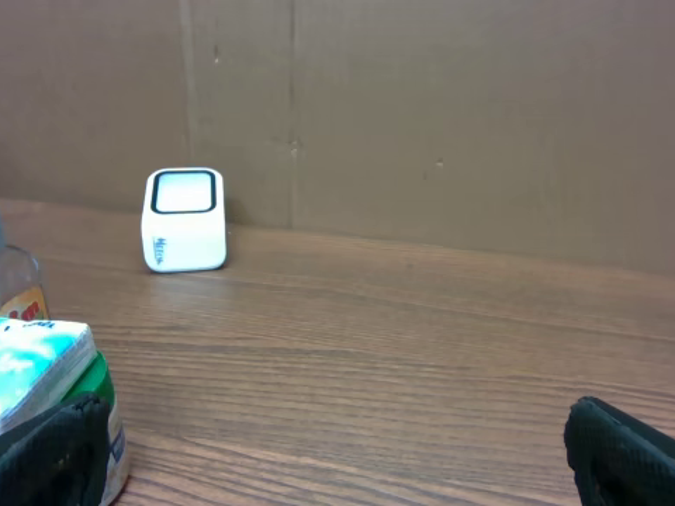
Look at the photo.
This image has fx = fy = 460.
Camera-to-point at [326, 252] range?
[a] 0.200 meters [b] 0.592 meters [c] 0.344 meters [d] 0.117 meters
b
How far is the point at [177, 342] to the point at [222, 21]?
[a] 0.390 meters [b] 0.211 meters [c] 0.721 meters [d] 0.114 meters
a
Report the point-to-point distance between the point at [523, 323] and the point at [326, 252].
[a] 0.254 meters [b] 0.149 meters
a
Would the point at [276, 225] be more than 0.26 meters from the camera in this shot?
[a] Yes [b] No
a
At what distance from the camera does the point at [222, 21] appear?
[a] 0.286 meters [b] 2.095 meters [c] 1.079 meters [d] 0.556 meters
d
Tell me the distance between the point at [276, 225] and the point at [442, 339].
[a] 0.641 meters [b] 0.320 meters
b
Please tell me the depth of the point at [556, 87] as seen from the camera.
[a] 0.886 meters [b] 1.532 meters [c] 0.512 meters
c
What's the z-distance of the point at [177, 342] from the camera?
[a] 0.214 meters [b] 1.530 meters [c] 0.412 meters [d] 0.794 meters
c
